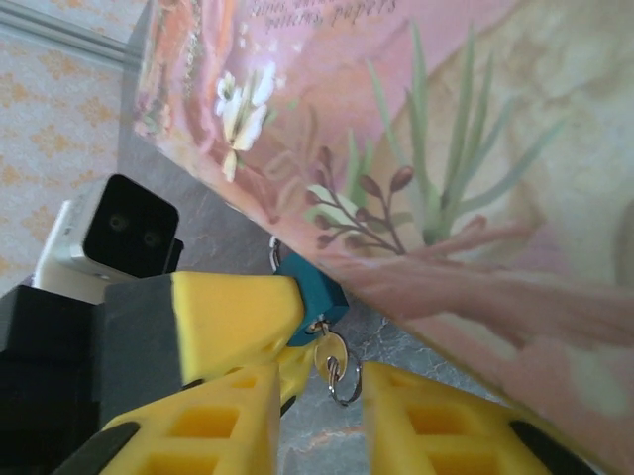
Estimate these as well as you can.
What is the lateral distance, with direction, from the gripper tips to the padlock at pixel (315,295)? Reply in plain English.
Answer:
The sideways correction needed to align the end effector with the padlock at pixel (315,295) is 2 mm left.
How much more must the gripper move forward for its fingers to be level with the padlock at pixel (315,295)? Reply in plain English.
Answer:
Counting only the direction the gripper points, the padlock at pixel (315,295) is ahead of the jaw tips by 32 mm.
